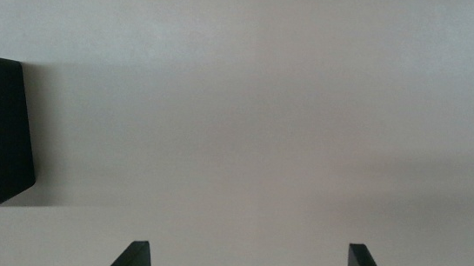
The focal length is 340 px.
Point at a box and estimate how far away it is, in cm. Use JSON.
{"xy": [11, 128], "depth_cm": 54.0}
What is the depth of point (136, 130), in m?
0.588
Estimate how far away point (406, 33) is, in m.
0.558
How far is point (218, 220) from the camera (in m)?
0.608
